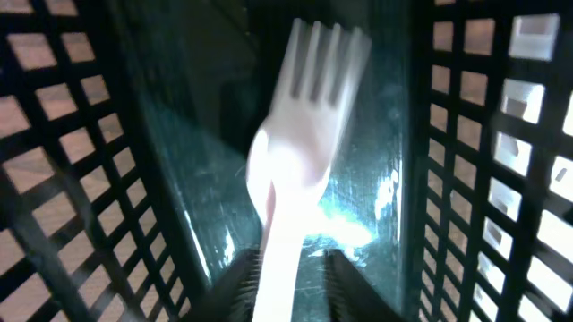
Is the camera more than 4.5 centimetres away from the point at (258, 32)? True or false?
True.
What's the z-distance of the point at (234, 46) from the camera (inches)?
4.2 inches.
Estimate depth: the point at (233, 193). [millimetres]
131 millimetres.
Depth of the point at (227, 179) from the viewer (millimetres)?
128 millimetres.
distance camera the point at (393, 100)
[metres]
0.114 metres.
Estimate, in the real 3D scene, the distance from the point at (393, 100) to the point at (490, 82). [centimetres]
3.4 centimetres.
